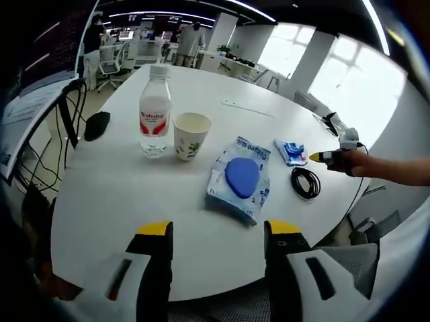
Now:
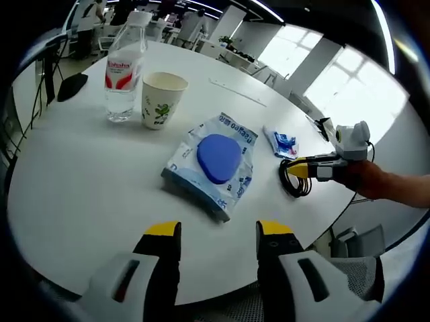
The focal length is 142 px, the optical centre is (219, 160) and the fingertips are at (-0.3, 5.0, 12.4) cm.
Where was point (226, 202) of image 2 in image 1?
[252, 211]
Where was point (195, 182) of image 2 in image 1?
[228, 200]
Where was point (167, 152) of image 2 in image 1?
[203, 179]
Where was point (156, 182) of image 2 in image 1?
[199, 204]
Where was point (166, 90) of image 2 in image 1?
[198, 133]
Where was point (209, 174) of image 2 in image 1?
[237, 191]
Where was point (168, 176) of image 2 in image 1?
[210, 199]
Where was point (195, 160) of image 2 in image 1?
[225, 183]
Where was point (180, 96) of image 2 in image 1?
[207, 133]
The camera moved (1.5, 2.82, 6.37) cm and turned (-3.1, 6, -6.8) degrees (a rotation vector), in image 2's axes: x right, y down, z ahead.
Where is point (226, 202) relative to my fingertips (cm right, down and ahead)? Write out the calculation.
In image 1: (252, 211)
Lens distortion: small
Corrected for the turn = (252, 211) rotated by (3.1, -6, 6.8) degrees = (231, 204)
Parallax in x = 231 - 226 = 5 px, too small to triangulate
Depth: about 19.0 cm
Right of the camera = (x - centre x) * depth / focal length = (226 - 219) * 19.0 / 142 = 0.9 cm
Down from the camera = (y - centre y) * depth / focal length = (202 - 160) * 19.0 / 142 = 5.6 cm
Offset = (right, down, depth) - fingertips = (0.9, 5.6, 19.0) - (-0.3, 5.0, 12.4) = (1.2, 0.6, 6.6) cm
Would the fingertips close on that exact spot? no
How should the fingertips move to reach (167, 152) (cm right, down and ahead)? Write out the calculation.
In image 1: (203, 179)
Lens distortion: too large to triangulate
Depth: about 20.7 cm
Right of the camera: about -7.9 cm
Down from the camera: about -1.2 cm
Offset = (right, down, depth) - fingertips = (-7.9, -1.2, 20.7) - (-0.3, 5.0, 12.4) = (-7.6, -6.2, 8.3) cm
Would the fingertips close on that exact spot? no
